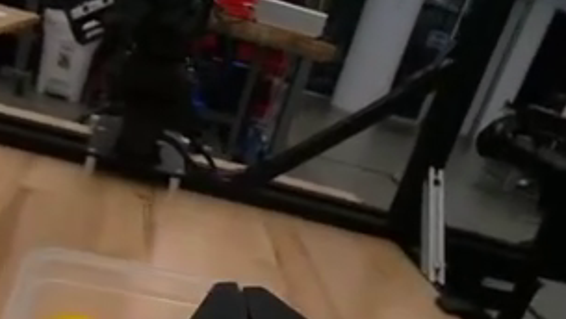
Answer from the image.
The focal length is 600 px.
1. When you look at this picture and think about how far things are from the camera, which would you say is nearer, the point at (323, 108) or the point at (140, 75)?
The point at (140, 75)
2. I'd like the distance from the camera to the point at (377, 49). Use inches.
208.7 inches
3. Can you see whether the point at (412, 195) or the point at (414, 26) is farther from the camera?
The point at (414, 26)
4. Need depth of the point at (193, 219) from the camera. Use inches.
26.5 inches
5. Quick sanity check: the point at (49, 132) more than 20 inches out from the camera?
Yes
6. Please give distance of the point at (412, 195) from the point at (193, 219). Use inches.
11.9 inches
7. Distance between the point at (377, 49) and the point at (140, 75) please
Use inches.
187.7 inches
